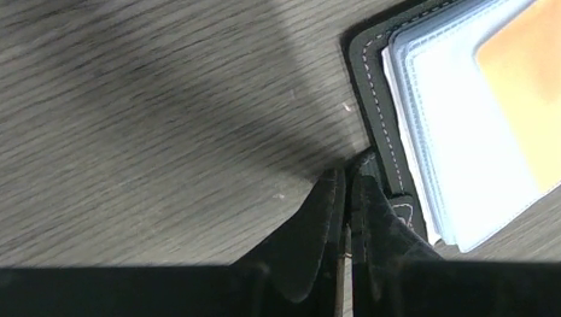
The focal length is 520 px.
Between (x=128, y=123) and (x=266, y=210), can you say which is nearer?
(x=128, y=123)

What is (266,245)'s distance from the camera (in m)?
0.09

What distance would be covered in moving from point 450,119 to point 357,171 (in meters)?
0.03

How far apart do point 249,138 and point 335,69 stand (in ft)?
0.09

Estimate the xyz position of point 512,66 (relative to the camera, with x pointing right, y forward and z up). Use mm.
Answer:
(63, 134, 25)

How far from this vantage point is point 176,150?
0.13 metres

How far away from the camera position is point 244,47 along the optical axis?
0.377 ft

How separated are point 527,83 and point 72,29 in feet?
0.38

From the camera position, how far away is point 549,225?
231 millimetres

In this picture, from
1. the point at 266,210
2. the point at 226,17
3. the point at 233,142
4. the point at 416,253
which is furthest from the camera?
the point at 266,210

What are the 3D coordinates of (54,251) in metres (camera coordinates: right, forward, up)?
(-0.053, 0.135, -0.022)

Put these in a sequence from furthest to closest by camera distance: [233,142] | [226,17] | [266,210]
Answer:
[266,210]
[233,142]
[226,17]

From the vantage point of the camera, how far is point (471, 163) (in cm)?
15.4

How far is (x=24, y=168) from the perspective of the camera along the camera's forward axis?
11.7cm

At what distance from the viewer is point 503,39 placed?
0.13 m

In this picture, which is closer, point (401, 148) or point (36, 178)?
point (36, 178)

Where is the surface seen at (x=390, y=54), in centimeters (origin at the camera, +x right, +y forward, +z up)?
(2.7, 12.2, 2.5)

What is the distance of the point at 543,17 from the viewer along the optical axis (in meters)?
0.13

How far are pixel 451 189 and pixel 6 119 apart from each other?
0.12 m

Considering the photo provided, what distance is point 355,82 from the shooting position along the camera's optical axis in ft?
0.42

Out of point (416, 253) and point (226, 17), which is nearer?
point (416, 253)

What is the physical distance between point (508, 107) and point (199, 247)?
97 mm

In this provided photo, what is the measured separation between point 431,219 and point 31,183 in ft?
0.37
